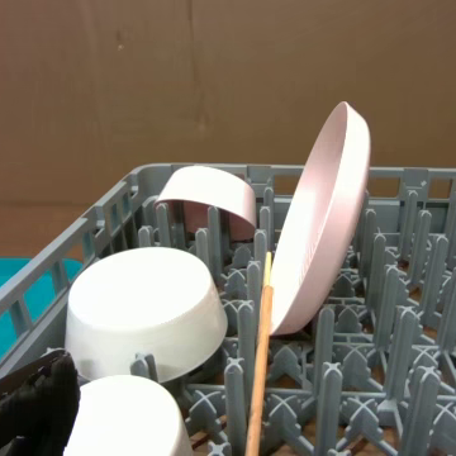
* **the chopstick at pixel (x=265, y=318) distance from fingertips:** 0.20m
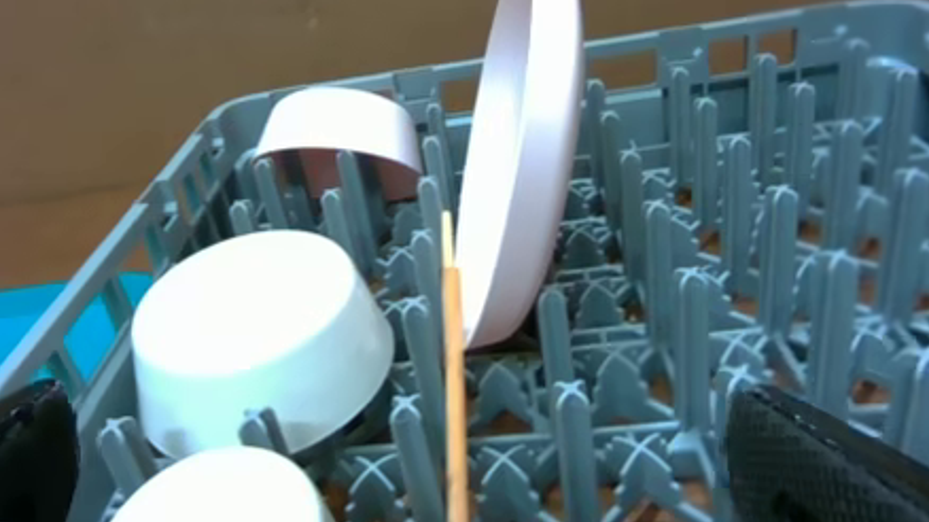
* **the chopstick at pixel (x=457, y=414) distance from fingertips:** 0.18m
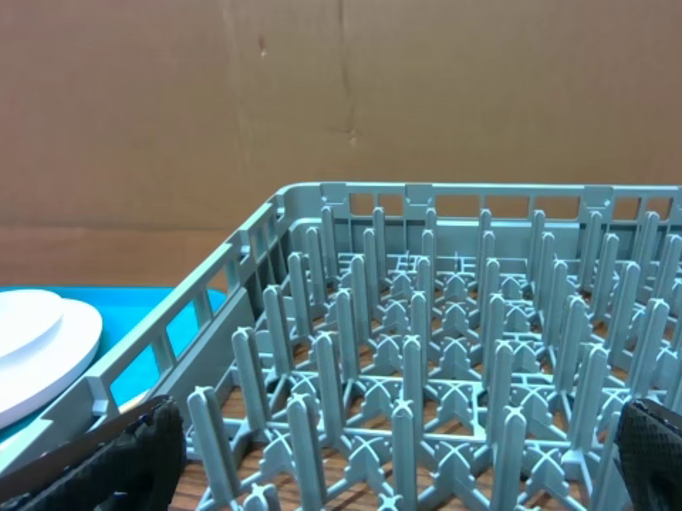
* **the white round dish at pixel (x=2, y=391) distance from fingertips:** 0.37m
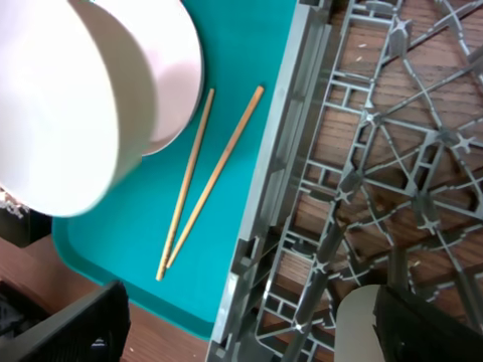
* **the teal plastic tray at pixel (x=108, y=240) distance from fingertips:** 0.40m
